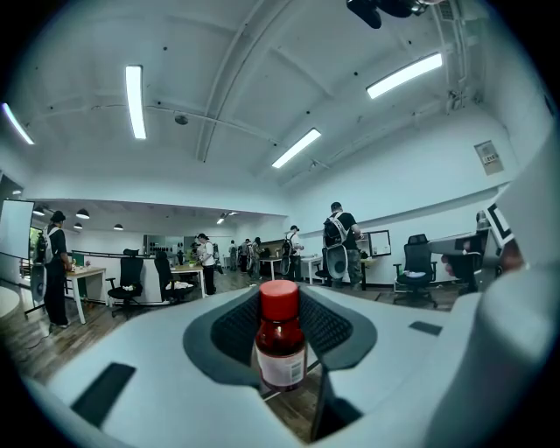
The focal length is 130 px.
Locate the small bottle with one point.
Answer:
[280,346]

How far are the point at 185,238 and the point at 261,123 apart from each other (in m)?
5.178

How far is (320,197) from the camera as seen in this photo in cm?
353.7

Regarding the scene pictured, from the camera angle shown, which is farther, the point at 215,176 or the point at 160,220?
the point at 160,220

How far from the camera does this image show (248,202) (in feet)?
11.708

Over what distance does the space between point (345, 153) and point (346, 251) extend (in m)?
2.444

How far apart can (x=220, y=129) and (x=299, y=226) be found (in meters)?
3.303

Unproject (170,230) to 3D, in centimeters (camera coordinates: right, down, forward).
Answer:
(-445.2, 27.7, 454.5)

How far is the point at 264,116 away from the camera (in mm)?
2082

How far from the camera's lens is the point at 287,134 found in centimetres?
252.5

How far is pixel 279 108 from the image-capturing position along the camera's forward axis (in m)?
1.913

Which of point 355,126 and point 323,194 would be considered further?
point 323,194

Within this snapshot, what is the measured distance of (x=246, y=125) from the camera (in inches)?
86.95

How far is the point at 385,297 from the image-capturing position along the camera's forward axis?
5.968 ft

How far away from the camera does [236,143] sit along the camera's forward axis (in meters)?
2.673

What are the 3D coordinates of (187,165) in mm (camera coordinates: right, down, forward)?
(-2217, -1419, 2705)

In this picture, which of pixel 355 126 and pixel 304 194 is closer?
pixel 355 126

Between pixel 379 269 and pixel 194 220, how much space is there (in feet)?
21.483
